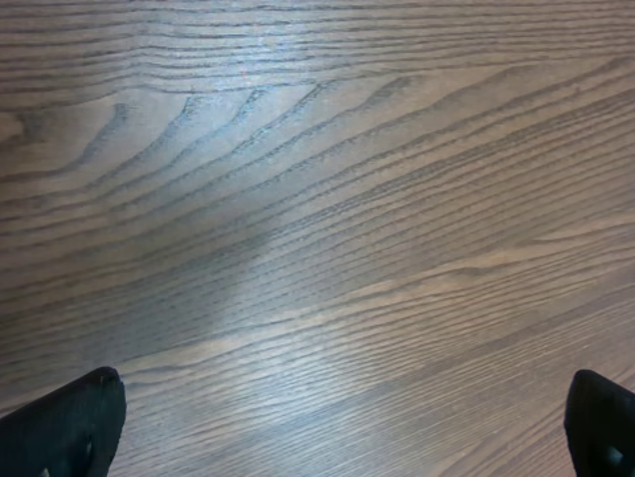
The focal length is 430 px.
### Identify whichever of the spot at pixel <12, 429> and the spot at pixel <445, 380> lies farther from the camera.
spot at pixel <445, 380>

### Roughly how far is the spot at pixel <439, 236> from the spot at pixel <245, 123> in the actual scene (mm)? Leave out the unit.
141

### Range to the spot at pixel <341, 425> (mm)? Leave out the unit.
284

